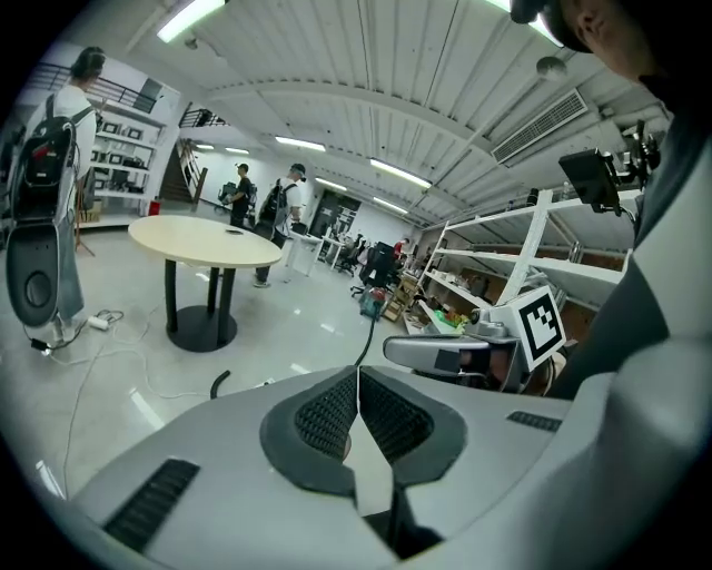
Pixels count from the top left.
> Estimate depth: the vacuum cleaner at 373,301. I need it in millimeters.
Roughly 2604 millimeters from the viewpoint.
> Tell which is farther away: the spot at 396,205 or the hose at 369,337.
The spot at 396,205.
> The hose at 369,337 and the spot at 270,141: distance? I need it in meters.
Looks like 5.482 meters.
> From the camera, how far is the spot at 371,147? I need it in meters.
I'd say 2.881 meters.
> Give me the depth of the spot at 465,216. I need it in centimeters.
Approximately 335.6 centimeters.
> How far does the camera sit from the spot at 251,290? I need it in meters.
Maybe 1.930 meters.
